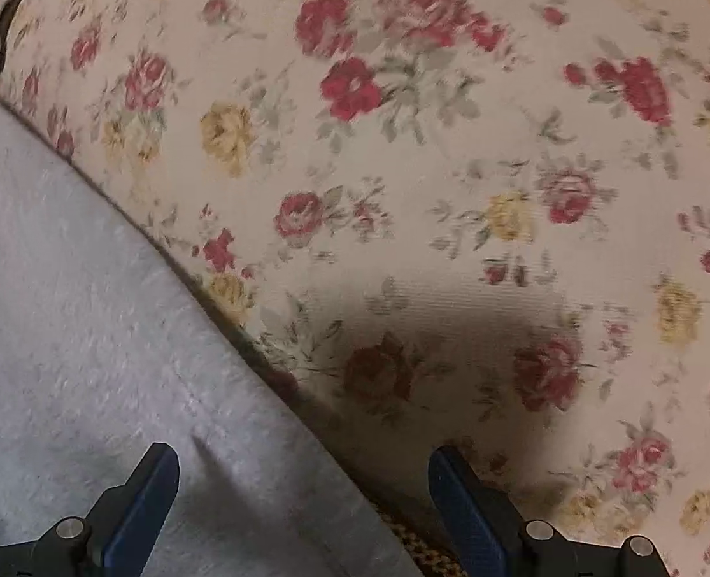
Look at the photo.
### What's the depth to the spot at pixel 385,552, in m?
0.119

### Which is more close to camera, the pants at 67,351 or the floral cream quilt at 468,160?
floral cream quilt

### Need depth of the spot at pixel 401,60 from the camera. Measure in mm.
111

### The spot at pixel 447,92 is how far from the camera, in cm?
11.0

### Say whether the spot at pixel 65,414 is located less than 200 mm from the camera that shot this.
Yes

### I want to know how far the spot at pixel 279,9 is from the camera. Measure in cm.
11.5

